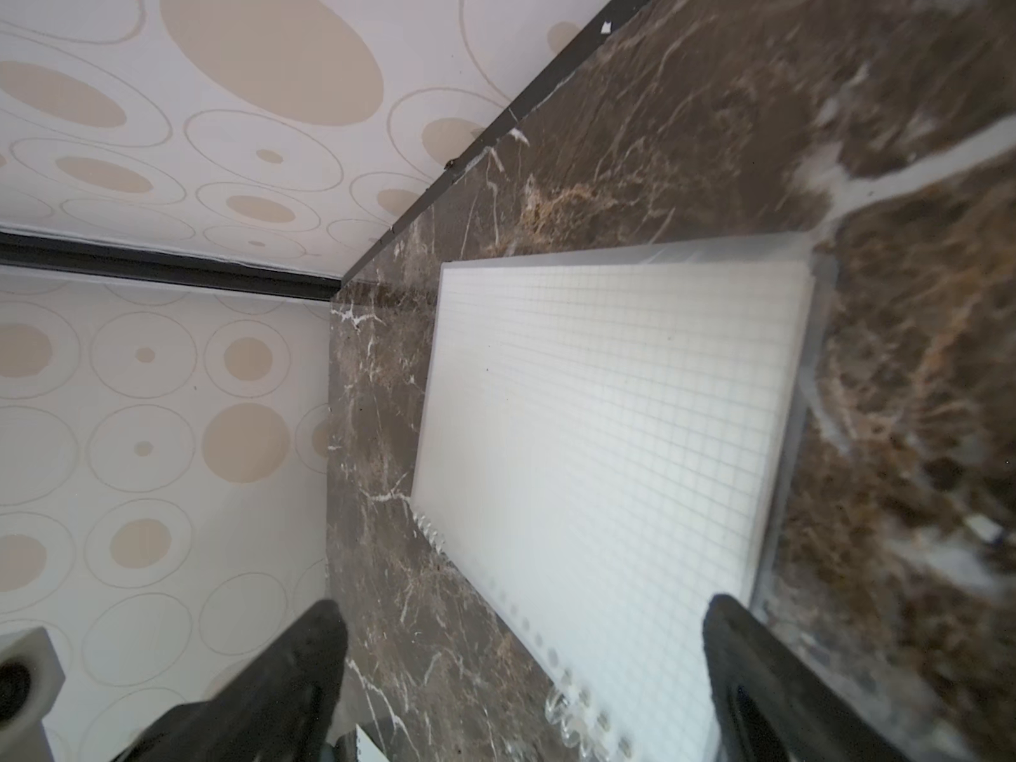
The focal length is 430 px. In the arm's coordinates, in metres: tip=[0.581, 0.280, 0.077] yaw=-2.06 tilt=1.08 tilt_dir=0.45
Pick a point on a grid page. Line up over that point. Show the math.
Grid page: pixel (611, 376)
Going straight down, the gripper lands at: (683, 573)
Gap right in the picture: about -0.026 m
Gap up in the picture: about 0.056 m
Picture right, in the arm's axes = (cos(yaw), sin(yaw)) = (cos(-2.06), sin(-2.06)) = (-0.470, -0.883)
Picture up, in the arm's axes = (-sin(yaw), cos(yaw)) = (0.883, -0.470)
Move = gap right * picture right + gap up * picture up = -0.026 * (-0.470, -0.883) + 0.056 * (0.883, -0.470) = (0.062, -0.003) m
Goal = tip + move = (0.581, 0.280) + (0.062, -0.003) = (0.643, 0.277) m
Length of the move = sqrt(0.062^2 + (-0.003)^2) = 0.062 m
Lined up before moving (within 0.02 m)? 0.062 >= 0.02, so no
